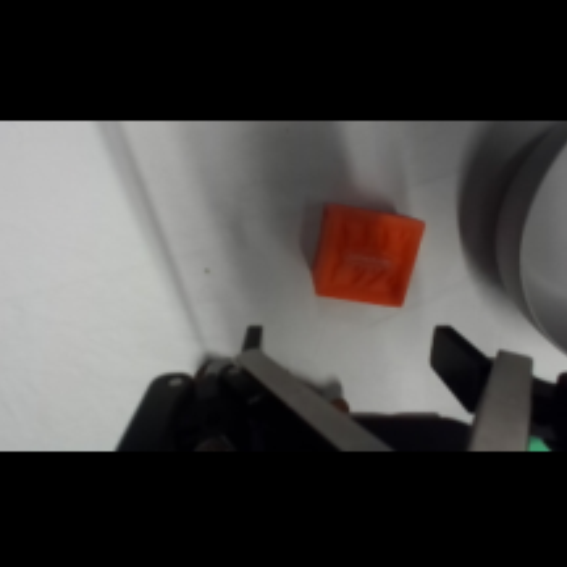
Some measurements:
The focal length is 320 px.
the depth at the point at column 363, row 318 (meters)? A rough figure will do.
Roughly 0.25 meters.

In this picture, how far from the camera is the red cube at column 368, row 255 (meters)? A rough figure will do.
Roughly 0.19 meters.

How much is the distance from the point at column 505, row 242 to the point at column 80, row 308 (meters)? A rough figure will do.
Roughly 0.31 meters.

